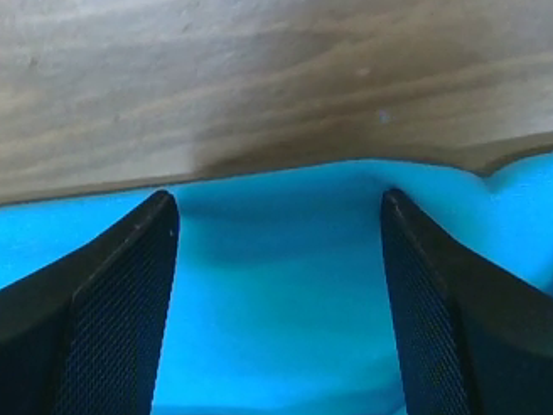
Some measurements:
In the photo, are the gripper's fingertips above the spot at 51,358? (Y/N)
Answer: Y
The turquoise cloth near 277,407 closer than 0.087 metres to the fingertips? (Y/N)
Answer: Y
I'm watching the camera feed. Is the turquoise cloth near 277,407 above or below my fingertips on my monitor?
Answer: below
